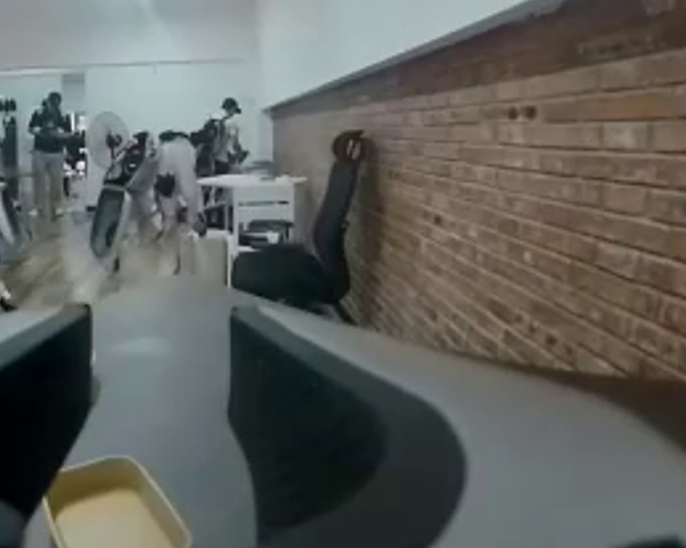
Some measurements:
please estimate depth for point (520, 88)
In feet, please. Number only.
3
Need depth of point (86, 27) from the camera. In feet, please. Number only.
10
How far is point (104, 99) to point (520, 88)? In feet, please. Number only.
14
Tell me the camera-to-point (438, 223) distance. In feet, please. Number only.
5
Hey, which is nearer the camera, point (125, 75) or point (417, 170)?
point (417, 170)
